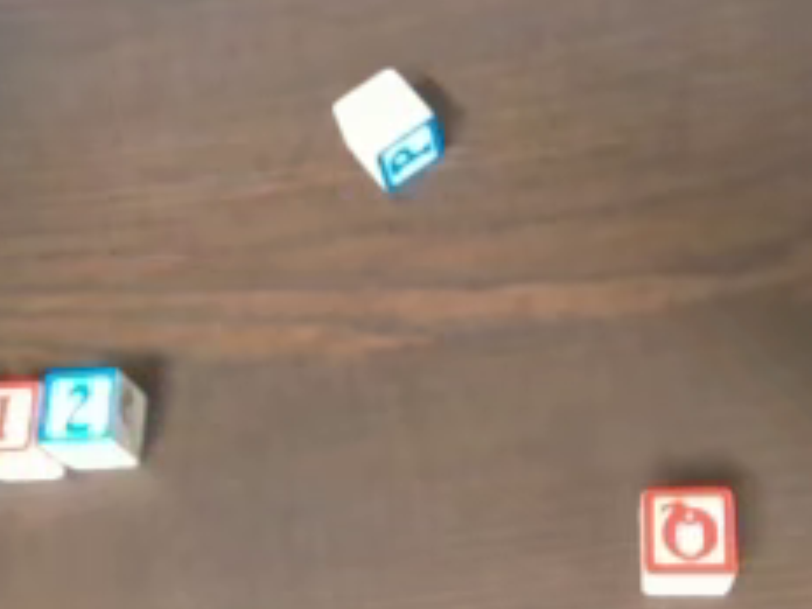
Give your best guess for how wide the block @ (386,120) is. 0.035 m
